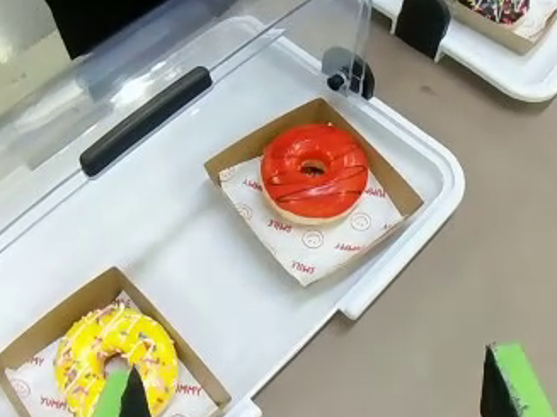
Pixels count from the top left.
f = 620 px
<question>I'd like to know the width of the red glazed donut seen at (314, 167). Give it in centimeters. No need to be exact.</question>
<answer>9</answer>
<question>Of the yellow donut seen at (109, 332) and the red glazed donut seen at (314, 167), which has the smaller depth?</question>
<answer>yellow donut</answer>
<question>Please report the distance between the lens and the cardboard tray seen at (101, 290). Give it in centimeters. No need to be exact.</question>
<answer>46</answer>
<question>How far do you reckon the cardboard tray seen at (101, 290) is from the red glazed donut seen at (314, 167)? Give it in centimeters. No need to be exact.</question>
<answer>21</answer>
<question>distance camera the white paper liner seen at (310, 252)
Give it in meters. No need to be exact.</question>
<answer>0.51</answer>
